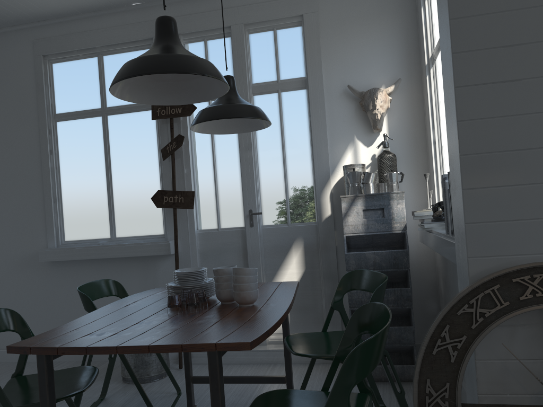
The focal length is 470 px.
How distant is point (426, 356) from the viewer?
78.0 inches

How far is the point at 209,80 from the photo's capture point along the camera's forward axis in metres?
2.78

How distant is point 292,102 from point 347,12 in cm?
97

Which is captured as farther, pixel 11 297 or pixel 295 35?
pixel 11 297

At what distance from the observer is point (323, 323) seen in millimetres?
4558

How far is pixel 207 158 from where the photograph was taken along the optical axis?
480cm

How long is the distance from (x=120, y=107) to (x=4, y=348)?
297cm

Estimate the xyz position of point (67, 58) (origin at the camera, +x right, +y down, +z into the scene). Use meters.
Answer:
(-2.20, -1.66, 5.08)

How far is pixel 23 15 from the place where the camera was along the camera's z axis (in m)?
4.91

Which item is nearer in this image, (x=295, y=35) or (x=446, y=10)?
(x=446, y=10)

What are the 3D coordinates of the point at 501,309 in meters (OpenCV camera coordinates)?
(0.95, 0.40, 1.94)

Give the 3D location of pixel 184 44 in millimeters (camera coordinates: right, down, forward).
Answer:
(-891, -1725, 4831)

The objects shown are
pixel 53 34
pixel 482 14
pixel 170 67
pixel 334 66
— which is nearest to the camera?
pixel 482 14

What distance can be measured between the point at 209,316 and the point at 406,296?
1906mm

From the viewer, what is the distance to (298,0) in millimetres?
4515

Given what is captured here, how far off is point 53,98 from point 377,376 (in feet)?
14.2

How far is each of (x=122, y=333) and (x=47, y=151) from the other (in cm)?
361

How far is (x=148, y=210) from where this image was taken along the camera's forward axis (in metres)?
4.93

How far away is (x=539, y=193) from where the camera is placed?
198 centimetres

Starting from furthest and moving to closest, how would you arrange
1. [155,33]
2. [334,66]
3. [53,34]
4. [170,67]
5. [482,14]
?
1. [53,34]
2. [334,66]
3. [155,33]
4. [170,67]
5. [482,14]

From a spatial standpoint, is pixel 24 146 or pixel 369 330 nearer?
pixel 369 330

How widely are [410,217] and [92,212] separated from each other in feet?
10.8

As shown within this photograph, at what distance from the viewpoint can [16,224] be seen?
518 centimetres
